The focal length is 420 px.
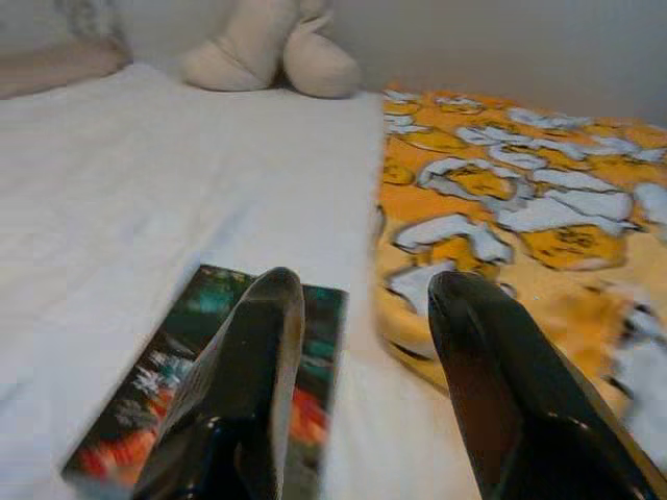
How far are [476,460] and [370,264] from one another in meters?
0.38

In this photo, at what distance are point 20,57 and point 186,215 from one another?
801 mm

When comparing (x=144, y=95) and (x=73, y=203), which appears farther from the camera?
(x=144, y=95)

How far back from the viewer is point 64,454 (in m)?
0.27

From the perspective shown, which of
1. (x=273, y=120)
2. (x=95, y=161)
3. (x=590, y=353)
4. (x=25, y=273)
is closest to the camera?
(x=590, y=353)

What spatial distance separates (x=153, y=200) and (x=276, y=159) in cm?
22.7

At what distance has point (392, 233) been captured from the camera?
50.3 centimetres

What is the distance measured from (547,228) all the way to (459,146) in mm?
340

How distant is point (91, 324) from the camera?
0.35m

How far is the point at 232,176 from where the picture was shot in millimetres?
643

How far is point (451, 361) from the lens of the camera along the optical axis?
0.09 meters

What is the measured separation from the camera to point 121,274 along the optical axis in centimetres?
41.5

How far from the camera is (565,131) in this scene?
1.02 meters

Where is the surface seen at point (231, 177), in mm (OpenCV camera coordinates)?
(-152, -105, 639)

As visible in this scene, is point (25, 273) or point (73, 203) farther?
point (73, 203)

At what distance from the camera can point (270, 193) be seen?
0.60 metres

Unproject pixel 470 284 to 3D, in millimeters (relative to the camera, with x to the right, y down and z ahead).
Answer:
(29, 8, 89)

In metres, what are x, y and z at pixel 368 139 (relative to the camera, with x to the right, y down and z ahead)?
(0.070, -0.217, 0.851)

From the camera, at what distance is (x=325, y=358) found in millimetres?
334

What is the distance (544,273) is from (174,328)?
371mm

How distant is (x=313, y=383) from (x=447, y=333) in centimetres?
24.0

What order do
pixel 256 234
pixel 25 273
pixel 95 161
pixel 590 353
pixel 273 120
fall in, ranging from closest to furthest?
1. pixel 590 353
2. pixel 25 273
3. pixel 256 234
4. pixel 95 161
5. pixel 273 120

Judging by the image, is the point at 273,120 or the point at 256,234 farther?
the point at 273,120
